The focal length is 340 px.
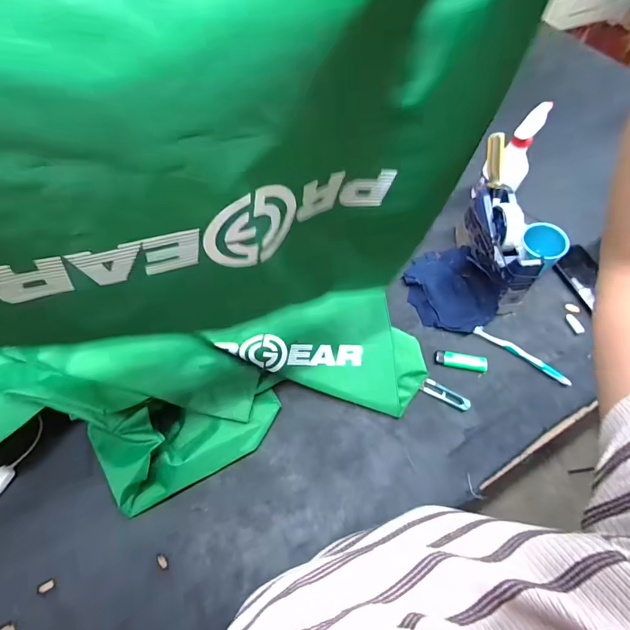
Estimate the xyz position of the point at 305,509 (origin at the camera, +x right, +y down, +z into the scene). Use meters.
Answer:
(-0.013, 0.267, 0.468)

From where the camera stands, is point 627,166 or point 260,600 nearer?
point 627,166

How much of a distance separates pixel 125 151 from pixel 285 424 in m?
0.444

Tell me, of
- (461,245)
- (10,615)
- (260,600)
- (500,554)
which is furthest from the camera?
(461,245)

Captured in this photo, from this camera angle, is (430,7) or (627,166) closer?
(430,7)

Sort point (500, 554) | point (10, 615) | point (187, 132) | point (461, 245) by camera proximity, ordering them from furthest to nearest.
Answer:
point (461, 245) → point (10, 615) → point (500, 554) → point (187, 132)

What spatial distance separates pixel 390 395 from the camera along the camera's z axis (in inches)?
20.62

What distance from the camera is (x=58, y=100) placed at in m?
0.136

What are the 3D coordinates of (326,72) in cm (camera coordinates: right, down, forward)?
(0.6, -12.5, 17.6)

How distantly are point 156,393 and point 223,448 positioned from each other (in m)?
0.119

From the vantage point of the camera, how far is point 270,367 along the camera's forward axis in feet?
1.719

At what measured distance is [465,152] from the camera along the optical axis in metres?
0.256

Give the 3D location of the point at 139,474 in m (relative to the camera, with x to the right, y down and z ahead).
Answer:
(-0.218, 0.198, 0.423)

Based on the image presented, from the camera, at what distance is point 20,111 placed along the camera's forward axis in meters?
0.132

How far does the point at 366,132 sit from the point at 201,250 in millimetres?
138

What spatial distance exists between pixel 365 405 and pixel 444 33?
17.85 inches

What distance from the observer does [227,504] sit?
0.473 m

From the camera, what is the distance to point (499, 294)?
57.7 centimetres

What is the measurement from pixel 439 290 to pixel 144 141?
56.5cm

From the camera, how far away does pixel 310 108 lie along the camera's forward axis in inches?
7.43

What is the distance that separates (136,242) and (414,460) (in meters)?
0.463

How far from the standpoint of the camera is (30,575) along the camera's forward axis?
43.7cm

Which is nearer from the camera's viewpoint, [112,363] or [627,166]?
[627,166]
